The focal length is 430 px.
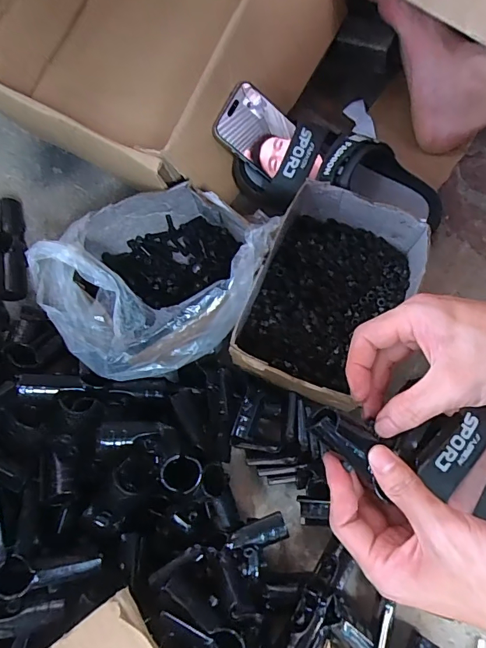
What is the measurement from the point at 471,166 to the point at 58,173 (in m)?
0.557

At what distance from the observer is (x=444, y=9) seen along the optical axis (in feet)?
1.406

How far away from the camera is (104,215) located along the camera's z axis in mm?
464

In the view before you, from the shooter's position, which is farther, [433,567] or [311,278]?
[311,278]

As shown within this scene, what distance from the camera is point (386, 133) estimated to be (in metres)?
0.566

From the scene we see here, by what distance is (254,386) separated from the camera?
0.450 metres

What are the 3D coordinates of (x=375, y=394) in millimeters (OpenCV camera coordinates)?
(95, 51, 304)

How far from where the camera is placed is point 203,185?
0.480 m

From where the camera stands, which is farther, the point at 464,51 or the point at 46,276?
the point at 464,51

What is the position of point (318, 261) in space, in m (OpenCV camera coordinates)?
(0.085, -0.070, 0.480)

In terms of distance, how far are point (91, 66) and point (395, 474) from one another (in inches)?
24.77

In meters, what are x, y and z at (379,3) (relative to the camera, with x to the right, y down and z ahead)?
(0.166, -0.389, 0.517)

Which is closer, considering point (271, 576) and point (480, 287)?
point (271, 576)

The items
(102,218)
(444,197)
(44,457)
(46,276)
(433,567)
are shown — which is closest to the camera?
(433,567)

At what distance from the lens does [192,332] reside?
0.385 meters

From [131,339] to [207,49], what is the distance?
46.2 centimetres

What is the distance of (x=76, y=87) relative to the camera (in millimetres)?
571

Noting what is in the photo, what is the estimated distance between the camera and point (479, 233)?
0.535 metres

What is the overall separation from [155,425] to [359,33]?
537mm

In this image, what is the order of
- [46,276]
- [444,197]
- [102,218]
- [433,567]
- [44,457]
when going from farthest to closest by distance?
[444,197] > [102,218] > [46,276] > [44,457] > [433,567]

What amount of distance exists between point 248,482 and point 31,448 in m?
0.217

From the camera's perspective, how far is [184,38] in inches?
23.11

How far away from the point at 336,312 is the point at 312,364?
68mm
